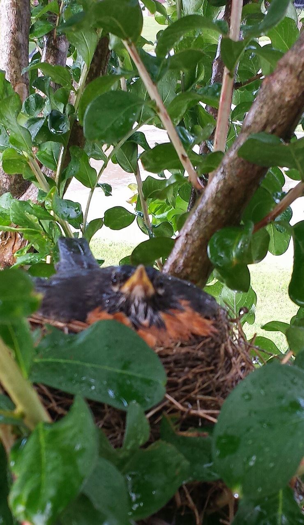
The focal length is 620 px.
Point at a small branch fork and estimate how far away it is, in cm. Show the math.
Location: (163, 115)
Edge pixels: (125, 40), (199, 188)
Size in the image = √((199 − 125)² + (188 − 40)²) = 165 px
Physical size ≈ 11.7 cm
Depth = focal length × physical size ÷ size in the image = 620 × 11.7 ÷ 165 = 44.0 cm
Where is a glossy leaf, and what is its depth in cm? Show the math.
Location: (102, 366)
Edge pixels: (38, 353), (165, 377)
Size in the image = √((165 − 38)² + (377 − 353)²) = 129 px
Physical size ≈ 6.1 cm
Depth = focal length × physical size ÷ size in the image = 620 × 6.1 ÷ 129 = 29.3 cm
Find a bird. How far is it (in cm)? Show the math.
Location: (125, 297)
Edge pixels: (36, 278), (214, 320)
Size in the image = √((214 − 36)² + (320 − 278)²) = 183 px
Physical size ≈ 14.1 cm
Depth = focal length × physical size ÷ size in the image = 620 × 14.1 ÷ 183 = 47.8 cm
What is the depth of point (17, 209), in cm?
60.0
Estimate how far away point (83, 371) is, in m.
0.291
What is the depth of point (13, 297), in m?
0.250
